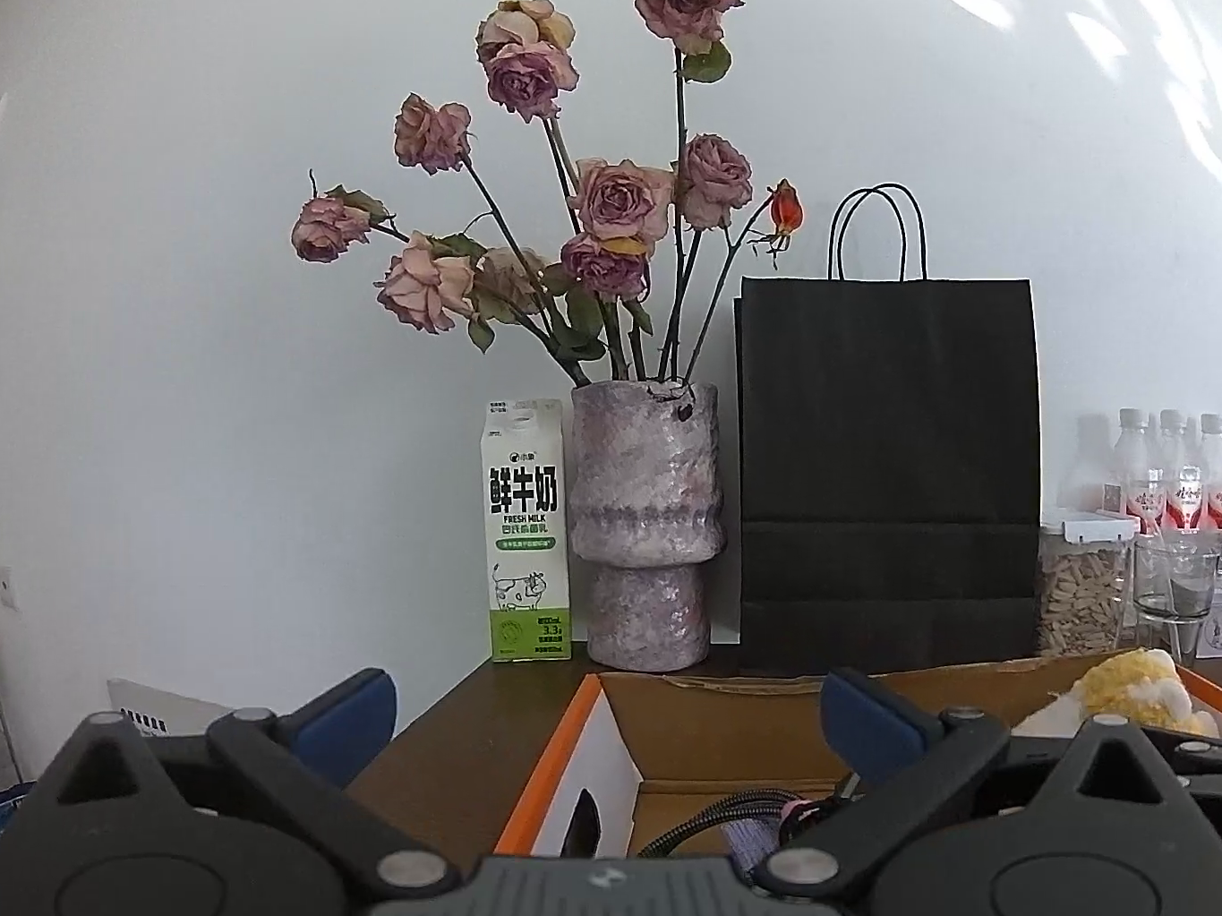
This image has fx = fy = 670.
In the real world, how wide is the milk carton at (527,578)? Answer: ~6.9 cm
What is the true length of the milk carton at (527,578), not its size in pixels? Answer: ~23.3 cm
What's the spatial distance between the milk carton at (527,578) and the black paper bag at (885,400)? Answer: ~34.0 cm
